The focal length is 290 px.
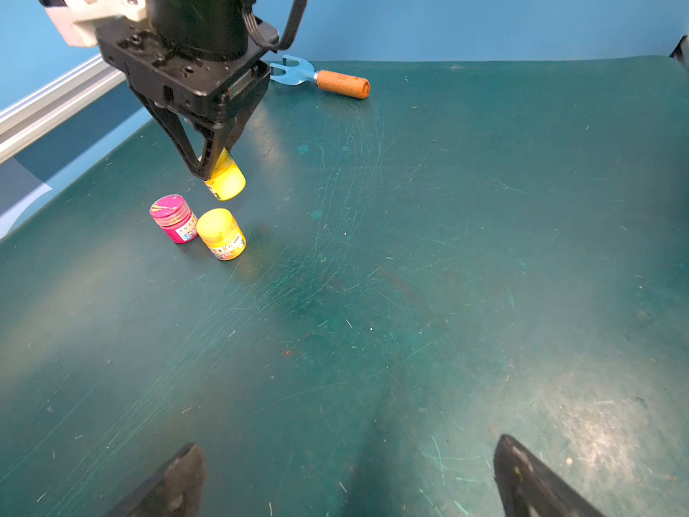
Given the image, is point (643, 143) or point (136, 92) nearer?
point (136, 92)

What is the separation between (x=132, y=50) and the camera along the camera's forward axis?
0.514 ft

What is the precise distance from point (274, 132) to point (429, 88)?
214 millimetres

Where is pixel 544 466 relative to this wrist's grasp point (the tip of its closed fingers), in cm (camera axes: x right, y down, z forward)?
(5.2, -0.6, -1.9)

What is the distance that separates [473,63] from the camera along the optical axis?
0.424 metres

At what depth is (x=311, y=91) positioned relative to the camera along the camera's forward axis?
44.5cm

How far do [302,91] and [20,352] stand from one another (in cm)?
42.5

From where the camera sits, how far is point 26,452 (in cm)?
19.2

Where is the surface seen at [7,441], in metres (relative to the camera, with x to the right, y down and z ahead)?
(-0.241, 0.122, 0.199)

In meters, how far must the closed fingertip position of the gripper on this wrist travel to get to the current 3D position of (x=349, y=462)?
0.090

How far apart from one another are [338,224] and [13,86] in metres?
0.419

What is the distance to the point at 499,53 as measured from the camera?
0.430 metres

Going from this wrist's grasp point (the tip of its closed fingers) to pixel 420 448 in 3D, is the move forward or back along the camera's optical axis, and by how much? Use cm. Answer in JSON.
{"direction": "forward", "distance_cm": 7.1}

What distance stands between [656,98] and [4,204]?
0.748 meters

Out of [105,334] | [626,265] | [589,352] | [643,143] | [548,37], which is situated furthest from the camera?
[548,37]

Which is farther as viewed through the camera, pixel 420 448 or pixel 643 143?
pixel 643 143

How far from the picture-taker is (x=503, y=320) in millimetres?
201

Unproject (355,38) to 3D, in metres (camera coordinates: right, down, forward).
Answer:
(0.018, -0.323, 0.485)

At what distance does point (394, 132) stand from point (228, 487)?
351mm

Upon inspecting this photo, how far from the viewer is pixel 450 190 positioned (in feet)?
0.936

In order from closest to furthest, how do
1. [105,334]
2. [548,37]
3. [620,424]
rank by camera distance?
[620,424] < [105,334] < [548,37]

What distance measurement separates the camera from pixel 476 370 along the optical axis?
184 millimetres

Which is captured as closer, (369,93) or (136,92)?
(136,92)

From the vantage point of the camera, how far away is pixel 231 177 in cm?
25.8

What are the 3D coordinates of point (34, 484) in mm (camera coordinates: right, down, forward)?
(-203, 137, 179)

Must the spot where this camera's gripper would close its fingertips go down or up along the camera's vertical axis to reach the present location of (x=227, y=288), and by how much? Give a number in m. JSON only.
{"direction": "up", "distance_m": 0.032}

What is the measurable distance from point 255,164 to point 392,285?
0.750ft
